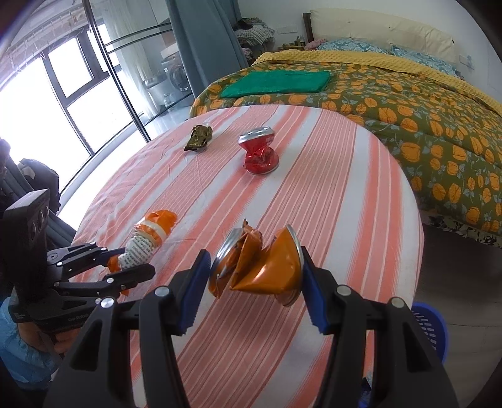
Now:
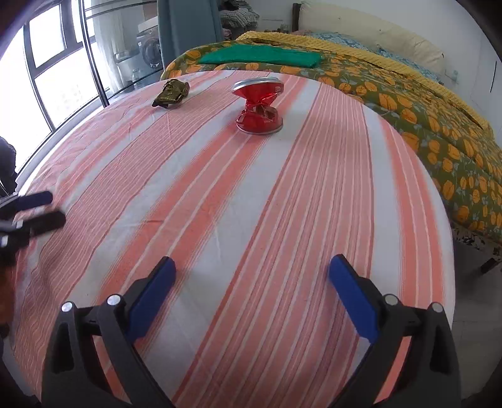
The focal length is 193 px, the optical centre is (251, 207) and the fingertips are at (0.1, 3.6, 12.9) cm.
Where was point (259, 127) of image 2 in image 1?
[259, 169]
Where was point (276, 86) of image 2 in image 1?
[267, 138]
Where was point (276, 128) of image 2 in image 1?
[273, 168]
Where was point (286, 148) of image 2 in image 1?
[278, 184]
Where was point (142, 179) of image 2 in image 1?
[182, 211]
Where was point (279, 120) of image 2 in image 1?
[276, 160]
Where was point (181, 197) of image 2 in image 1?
[206, 224]
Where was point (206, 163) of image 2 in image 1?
[223, 200]
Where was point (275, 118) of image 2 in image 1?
[272, 160]
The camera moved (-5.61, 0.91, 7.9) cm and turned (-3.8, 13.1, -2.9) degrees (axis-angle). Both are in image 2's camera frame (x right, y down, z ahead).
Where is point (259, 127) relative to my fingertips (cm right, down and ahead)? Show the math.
Match in image 1: (259, 169)
Lens distortion: small
Corrected for the turn = (259, 169) rotated by (3.8, -13.1, 2.9) degrees = (217, 154)
Disparity in x = 217 - 259 = -42 px
Pixels from centre = 217 - 251 = -34 px
Depth = (focal length * move right - pixels from centre * move ahead) / disparity = (193 * (-5.61) - (-34) * 7.9) / (-42) = (-1082.73 - (-268.6)) / (-42) = -814.13 / (-42) = 19.4 cm
Right of the camera ≈ 0.9 cm
Down from the camera ≈ -8.6 cm
From the fingertips = (right, down, depth) - fingertips = (0.9, -8.6, 19.4) - (0.1, 3.6, 12.9) = (0.8, -12.2, 6.5) cm
Would the fingertips close on that exact spot? no
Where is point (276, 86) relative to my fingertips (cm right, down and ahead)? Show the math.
Match in image 1: (267, 138)
Lens distortion: large, but it mostly cancels out here
Corrected for the turn = (267, 138) rotated by (3.8, -13.1, 2.9) degrees = (226, 123)
Disparity in x = 226 - 276 = -50 px
Pixels from centre = 226 - 251 = -25 px
Depth = (focal length * move right - pixels from centre * move ahead) / disparity = (193 * (-5.61) - (-25) * 7.9) / (-50) = (-1082.73 - (-197.5)) / (-50) = -885.23 / (-50) = 17.7 cm
Right of the camera ≈ 2.7 cm
Down from the camera ≈ -13.1 cm
From the fingertips = (right, down, depth) - fingertips = (2.7, -13.1, 17.7) - (0.1, 3.6, 12.9) = (2.6, -16.7, 4.8) cm
Would the fingertips close on that exact spot? no
